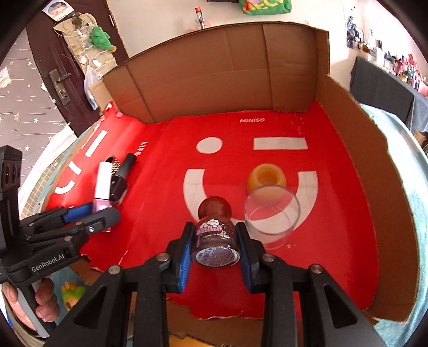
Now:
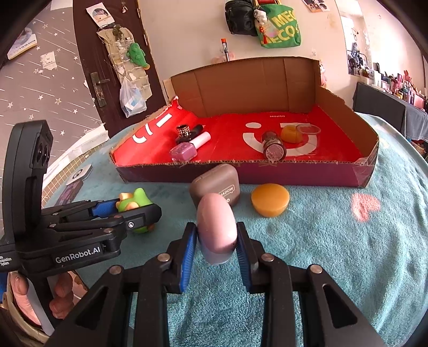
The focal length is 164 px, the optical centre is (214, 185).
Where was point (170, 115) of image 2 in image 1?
[104, 133]
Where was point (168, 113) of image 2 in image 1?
[102, 130]
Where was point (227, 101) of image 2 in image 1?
[177, 100]
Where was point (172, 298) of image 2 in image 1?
out of view
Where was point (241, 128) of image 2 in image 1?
[189, 155]
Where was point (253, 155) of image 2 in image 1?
hidden
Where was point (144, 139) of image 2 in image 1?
[72, 183]
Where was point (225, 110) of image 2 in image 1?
[177, 113]
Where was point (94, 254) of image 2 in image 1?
on the gripper
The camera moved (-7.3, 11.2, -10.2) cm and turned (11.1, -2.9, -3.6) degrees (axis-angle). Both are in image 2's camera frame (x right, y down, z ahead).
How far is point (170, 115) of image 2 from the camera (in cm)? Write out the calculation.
In image 1: (104, 133)
Lens distortion: too large to triangulate
Depth: about 36.4 cm
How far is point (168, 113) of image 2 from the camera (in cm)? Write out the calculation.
In image 1: (102, 130)
Lens distortion: too large to triangulate
Depth: about 36.2 cm
